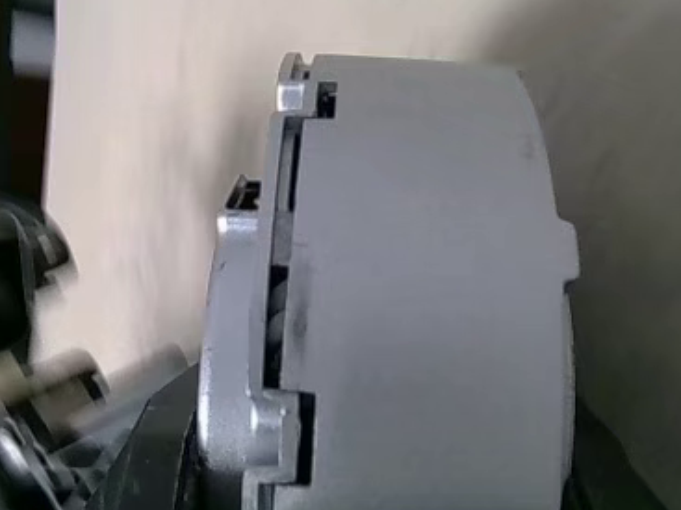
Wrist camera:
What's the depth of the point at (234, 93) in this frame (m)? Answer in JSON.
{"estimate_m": 0.251}
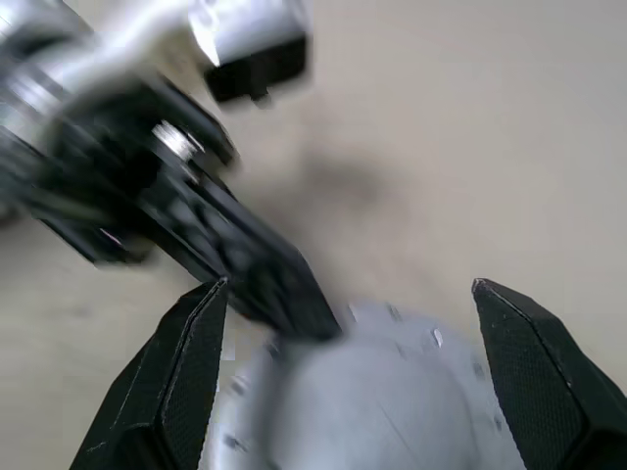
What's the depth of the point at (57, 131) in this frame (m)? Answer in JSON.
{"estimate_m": 0.108}
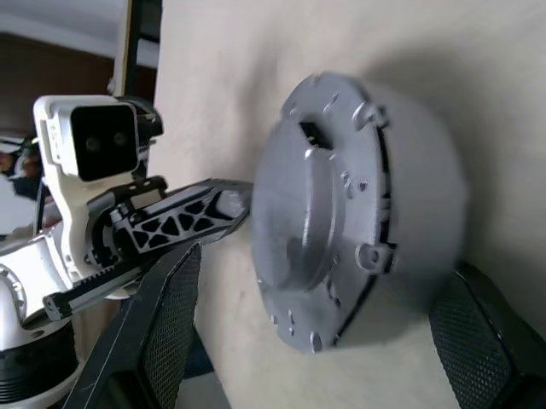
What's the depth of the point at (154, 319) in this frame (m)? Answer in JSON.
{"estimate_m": 0.066}
